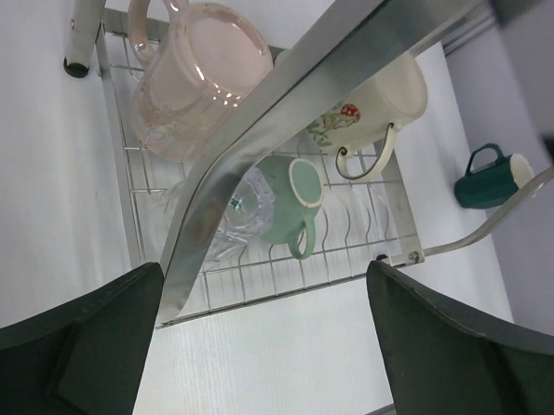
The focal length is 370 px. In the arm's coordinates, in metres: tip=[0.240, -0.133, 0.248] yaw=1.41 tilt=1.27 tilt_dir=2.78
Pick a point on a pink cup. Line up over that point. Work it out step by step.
Pink cup: at (200, 75)
Spot straight below the gripper: (197, 293)
Offset right in the image ≈ -0.008 m
Offset up in the image ≈ 0.146 m
Image right, in the arm's axes = (cos(yaw), sin(yaw)) = (cos(1.41), sin(1.41)) = (0.160, 0.987)
Image up, in the arm's axes = (-sin(yaw), cos(yaw)) = (-0.987, 0.160)
Move = offset right * image right + offset up * image up = -0.008 * (0.160, 0.987) + 0.146 * (-0.987, 0.160) = (-0.145, 0.015) m
Goal = tip + move = (0.240, -0.133) + (-0.145, 0.015) = (0.095, -0.118) m
Distance to move = sqrt((-0.145)^2 + 0.015^2) = 0.146 m
Lined up before moving (within 0.02 m)? 0.146 >= 0.02, so no
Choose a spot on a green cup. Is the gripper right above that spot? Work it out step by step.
Green cup: at (293, 200)
Spot straight below the gripper: (197, 293)
Offset right in the image ≈ 0.111 m
Offset up in the image ≈ 0.101 m
Image right, in the arm's axes = (cos(yaw), sin(yaw)) = (cos(1.41), sin(1.41)) = (0.160, 0.987)
Image up, in the arm's axes = (-sin(yaw), cos(yaw)) = (-0.987, 0.160)
Move = offset right * image right + offset up * image up = 0.111 * (0.160, 0.987) + 0.101 * (-0.987, 0.160) = (-0.082, 0.126) m
Goal = tip + move = (0.240, -0.133) + (-0.082, 0.126) = (0.158, -0.007) m
Distance to move = sqrt((-0.082)^2 + 0.126^2) = 0.150 m
Lined up (within 0.02 m)? 0.150 >= 0.02, so no
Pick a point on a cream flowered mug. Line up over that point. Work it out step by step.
Cream flowered mug: at (368, 102)
Spot straight below the gripper: (197, 293)
Offset right in the image ≈ 0.183 m
Offset up in the image ≈ 0.214 m
Image right, in the arm's axes = (cos(yaw), sin(yaw)) = (cos(1.41), sin(1.41)) = (0.160, 0.987)
Image up, in the arm's axes = (-sin(yaw), cos(yaw)) = (-0.987, 0.160)
Move = offset right * image right + offset up * image up = 0.183 * (0.160, 0.987) + 0.214 * (-0.987, 0.160) = (-0.182, 0.215) m
Goal = tip + move = (0.240, -0.133) + (-0.182, 0.215) = (0.058, 0.082) m
Distance to move = sqrt((-0.182)^2 + 0.215^2) = 0.282 m
Lined up before moving (within 0.02 m)? 0.282 >= 0.02, so no
